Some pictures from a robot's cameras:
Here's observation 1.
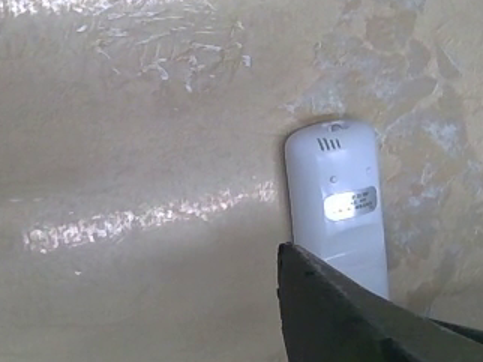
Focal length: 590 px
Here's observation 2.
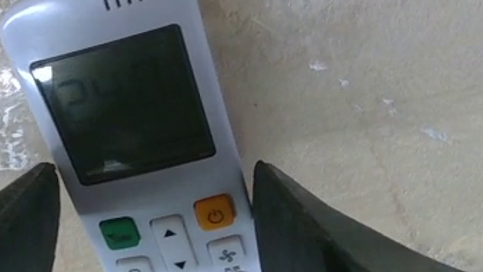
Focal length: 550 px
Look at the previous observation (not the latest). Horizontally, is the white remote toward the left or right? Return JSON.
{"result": "right"}
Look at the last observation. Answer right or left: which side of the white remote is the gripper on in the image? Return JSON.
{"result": "right"}
